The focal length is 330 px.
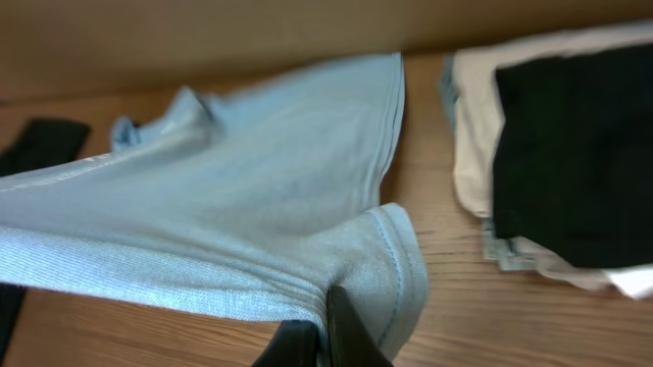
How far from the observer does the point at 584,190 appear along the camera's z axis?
0.882 feet

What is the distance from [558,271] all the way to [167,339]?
1.650ft

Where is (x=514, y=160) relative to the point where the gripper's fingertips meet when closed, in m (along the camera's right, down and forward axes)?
(0.174, -0.054, 0.204)

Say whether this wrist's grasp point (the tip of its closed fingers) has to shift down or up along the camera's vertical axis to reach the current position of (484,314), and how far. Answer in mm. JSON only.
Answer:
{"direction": "down", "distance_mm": 113}

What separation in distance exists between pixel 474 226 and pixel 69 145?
752 mm

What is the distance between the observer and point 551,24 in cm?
42.0

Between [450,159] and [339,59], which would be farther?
[339,59]

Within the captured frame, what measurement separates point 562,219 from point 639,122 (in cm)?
10.4

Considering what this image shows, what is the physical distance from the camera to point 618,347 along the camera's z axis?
1.065 feet

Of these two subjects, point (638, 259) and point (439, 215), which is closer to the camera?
point (638, 259)

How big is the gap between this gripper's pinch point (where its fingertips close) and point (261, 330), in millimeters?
394

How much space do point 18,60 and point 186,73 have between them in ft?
0.960

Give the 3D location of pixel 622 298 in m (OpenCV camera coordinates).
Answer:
(0.304, 0.118, 0.333)

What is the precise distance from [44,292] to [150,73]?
436 millimetres

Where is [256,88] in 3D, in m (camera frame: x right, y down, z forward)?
(-0.113, -0.158, 0.557)

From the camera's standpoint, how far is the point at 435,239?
0.405m

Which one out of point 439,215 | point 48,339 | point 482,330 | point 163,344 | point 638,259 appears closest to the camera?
point 638,259

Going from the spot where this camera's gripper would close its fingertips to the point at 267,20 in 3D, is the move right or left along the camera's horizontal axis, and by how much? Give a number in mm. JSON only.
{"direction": "left", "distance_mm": 74}

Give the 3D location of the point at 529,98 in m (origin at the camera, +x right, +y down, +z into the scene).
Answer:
(0.194, -0.079, 0.310)

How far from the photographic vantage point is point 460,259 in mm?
390

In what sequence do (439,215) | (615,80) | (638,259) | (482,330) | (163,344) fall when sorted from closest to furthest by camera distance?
(638,259), (615,80), (482,330), (439,215), (163,344)

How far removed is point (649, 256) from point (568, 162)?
0.088 m

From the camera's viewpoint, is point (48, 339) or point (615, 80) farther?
point (48, 339)

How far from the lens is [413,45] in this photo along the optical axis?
0.475 metres

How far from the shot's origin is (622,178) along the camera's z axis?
0.262 m

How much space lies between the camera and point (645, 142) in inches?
10.43

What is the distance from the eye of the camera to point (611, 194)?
261 millimetres
